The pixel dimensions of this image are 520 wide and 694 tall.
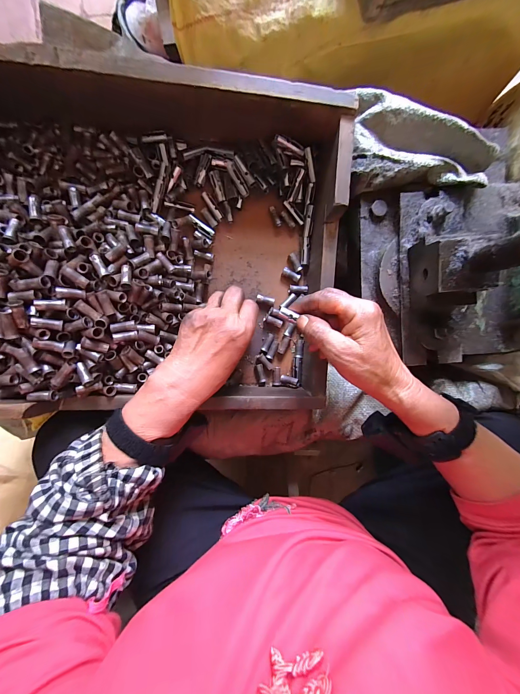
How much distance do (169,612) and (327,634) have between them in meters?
0.134

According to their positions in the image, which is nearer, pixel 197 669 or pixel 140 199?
pixel 197 669

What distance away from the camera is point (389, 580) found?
0.260 metres

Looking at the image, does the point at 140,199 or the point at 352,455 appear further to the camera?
the point at 352,455

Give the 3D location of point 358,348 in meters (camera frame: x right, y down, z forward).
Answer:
(0.087, 0.001, 0.239)

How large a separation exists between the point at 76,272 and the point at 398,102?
0.391 m

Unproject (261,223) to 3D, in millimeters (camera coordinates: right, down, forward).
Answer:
(2, -161, 355)

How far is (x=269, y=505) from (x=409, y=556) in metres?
0.203

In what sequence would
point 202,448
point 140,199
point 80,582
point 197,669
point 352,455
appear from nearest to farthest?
point 197,669 → point 80,582 → point 140,199 → point 202,448 → point 352,455

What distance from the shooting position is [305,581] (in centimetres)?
25.0

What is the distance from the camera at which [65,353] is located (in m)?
0.270

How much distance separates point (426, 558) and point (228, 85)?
0.591 metres

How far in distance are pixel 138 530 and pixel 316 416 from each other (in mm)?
241

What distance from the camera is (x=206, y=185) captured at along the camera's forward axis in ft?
1.122

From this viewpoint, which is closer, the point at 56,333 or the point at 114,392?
the point at 56,333

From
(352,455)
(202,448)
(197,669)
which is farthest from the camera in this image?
(352,455)

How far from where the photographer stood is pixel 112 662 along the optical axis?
201 mm

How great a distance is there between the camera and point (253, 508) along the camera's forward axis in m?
0.397

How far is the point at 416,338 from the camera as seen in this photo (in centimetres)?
33.0

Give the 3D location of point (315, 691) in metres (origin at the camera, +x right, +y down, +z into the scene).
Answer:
(0.033, 0.205, 0.162)

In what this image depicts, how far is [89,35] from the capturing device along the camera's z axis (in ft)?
1.036

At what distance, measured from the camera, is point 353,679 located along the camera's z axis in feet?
0.579

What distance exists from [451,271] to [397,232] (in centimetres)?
9.4
